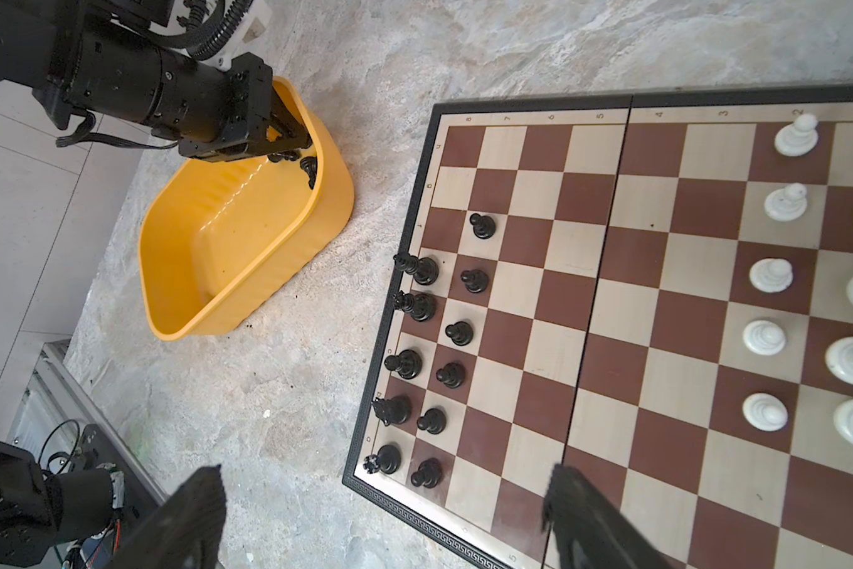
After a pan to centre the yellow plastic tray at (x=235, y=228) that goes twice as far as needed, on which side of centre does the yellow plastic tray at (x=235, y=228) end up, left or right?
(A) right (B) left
A

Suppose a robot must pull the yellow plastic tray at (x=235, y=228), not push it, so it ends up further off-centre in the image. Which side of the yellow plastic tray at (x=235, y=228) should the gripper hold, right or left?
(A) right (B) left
B

